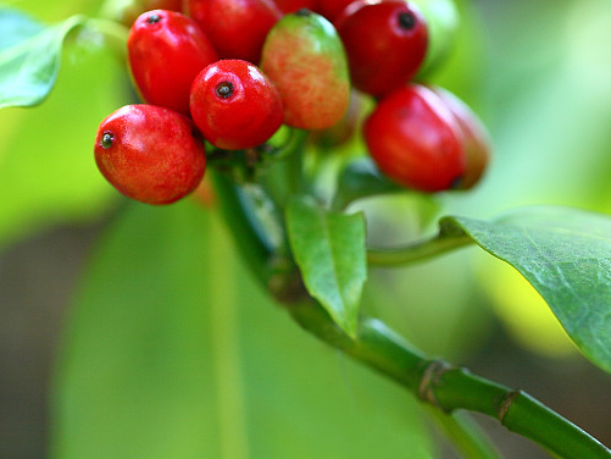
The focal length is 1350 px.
[request] Estimate how far from the lens the point at x=118, y=316 is. Use inches. No need to be exact.
[reply] about 9 inches
[request] what is distance of the point at x=185, y=297 to the camera
Use inches. No need to be exact.
[reply] about 9 inches
[request] I'm checking: the red fruit at pixel x=307, y=70 further than 15 inches from the camera?
[reply] nope
[request] So how far away from us is the berry cluster in this picture? Use inches. No need to be exact.
[reply] about 6 inches
[request] Which object lies further away from the lens, the point at x=200, y=224 or the point at x=304, y=40?
[reply] the point at x=200, y=224
[request] What is the distance between the point at x=118, y=316 and the point at x=304, y=40, measured point to point? Use inches. No need to be exact.
[reply] about 3 inches
